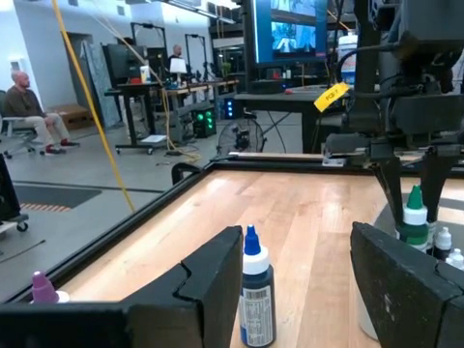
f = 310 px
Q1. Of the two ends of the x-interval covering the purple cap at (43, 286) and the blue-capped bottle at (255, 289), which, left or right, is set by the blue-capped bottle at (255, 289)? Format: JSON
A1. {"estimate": "right"}

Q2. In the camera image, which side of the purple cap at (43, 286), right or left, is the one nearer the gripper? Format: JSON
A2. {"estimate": "right"}

